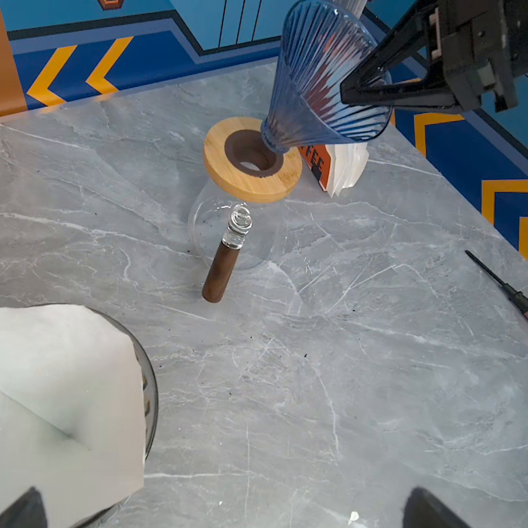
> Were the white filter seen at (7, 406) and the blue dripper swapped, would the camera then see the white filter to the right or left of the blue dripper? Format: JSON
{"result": "right"}
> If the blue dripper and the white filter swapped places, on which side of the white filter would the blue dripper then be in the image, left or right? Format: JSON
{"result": "left"}
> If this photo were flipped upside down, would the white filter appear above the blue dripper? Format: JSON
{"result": "yes"}
